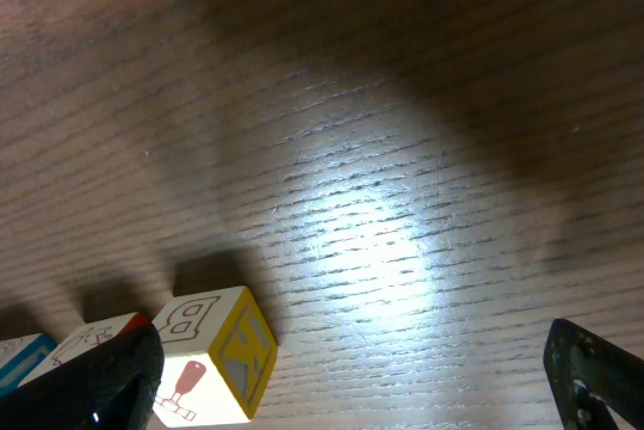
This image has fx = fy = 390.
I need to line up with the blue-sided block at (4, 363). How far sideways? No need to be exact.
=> 0.13 m left
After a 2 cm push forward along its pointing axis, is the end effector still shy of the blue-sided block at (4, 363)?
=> yes
